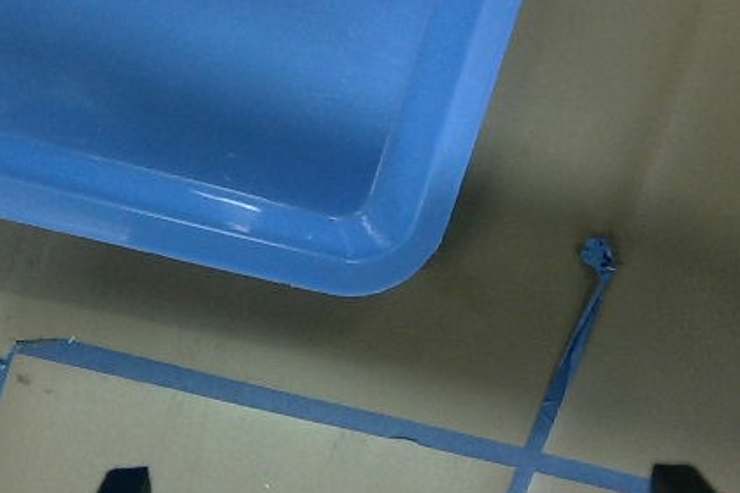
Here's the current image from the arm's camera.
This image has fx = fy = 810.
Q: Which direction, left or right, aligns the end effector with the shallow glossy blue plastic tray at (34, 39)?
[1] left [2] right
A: 1
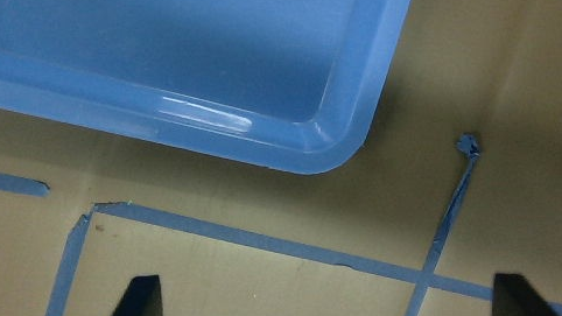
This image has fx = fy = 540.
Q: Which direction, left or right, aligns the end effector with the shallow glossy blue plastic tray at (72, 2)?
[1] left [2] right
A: 1
